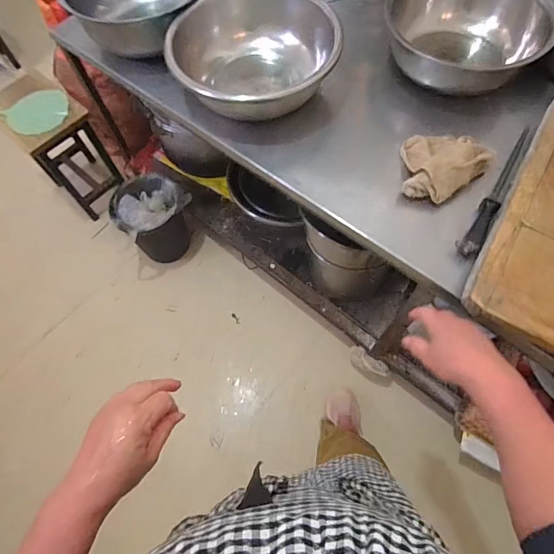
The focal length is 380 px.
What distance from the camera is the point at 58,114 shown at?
4.436ft

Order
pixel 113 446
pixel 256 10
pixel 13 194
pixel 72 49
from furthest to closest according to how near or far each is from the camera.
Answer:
pixel 13 194 > pixel 72 49 > pixel 256 10 > pixel 113 446

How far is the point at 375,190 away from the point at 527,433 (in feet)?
1.97

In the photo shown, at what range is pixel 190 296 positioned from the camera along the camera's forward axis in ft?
5.11

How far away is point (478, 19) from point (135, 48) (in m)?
0.92

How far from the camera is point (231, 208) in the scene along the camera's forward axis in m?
1.54

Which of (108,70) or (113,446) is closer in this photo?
(113,446)

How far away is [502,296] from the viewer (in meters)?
0.64

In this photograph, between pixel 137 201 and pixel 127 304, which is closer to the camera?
pixel 137 201

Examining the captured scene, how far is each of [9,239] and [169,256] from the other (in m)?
0.81

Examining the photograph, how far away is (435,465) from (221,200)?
3.976 ft

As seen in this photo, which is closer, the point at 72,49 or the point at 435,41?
the point at 435,41

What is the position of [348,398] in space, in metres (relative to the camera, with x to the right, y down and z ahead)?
(0.236, 0.402, 1.266)

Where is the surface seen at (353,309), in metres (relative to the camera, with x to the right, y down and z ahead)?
(0.261, 0.112, 1.303)

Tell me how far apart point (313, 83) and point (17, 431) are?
1.64 m

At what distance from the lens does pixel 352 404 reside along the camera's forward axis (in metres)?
1.26

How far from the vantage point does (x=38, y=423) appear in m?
1.50

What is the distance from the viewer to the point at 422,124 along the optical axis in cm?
104.8

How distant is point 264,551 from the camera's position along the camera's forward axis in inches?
9.96

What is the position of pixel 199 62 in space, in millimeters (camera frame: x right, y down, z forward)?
(-191, -528, 944)

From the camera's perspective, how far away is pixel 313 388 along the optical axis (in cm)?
135.1

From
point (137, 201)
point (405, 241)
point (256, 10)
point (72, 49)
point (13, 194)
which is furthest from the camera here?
point (13, 194)

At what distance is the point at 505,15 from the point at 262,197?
3.254 feet
